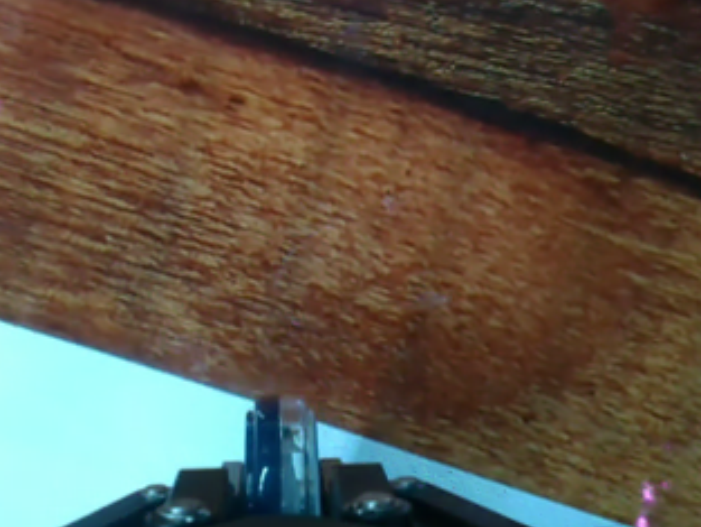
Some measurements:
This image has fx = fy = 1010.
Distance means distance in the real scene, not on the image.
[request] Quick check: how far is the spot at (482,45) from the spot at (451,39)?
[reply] The estimated distance from the spot at (451,39) to the spot at (482,45) is 1 centimetre.
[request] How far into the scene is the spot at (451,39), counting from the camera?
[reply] The depth of the spot at (451,39) is 29 centimetres.
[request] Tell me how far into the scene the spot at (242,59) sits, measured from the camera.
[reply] The spot at (242,59) has a depth from the camera of 29 centimetres.
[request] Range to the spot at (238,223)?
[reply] The depth of the spot at (238,223) is 29 centimetres.
